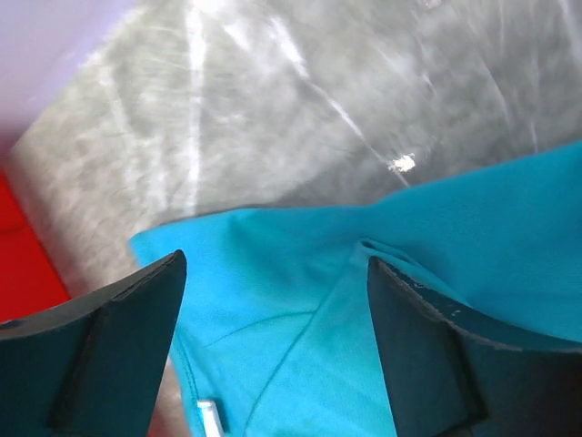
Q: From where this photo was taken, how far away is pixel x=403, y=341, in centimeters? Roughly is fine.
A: Somewhere near 10 cm.
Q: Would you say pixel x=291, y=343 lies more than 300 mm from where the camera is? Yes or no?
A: no
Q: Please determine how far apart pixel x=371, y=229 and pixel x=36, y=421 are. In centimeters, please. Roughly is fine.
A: About 13 cm, straight-line.
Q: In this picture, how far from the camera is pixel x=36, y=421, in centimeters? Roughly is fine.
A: It's 7 cm away.
